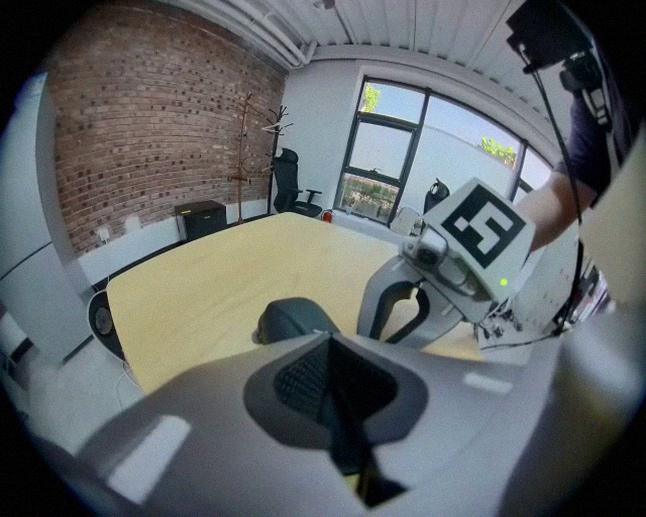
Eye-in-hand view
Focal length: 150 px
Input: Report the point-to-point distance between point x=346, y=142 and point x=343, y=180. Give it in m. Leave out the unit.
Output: 0.55
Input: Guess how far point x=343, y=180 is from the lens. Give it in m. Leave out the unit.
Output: 2.17
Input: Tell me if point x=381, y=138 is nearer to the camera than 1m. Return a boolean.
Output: False
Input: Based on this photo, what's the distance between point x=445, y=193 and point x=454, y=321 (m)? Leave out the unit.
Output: 1.54
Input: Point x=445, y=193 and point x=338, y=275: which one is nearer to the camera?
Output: point x=338, y=275
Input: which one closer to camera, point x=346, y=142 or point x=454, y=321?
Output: point x=454, y=321
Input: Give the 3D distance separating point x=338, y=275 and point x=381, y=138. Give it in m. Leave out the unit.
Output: 2.38
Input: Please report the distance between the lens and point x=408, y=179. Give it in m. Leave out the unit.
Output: 1.83
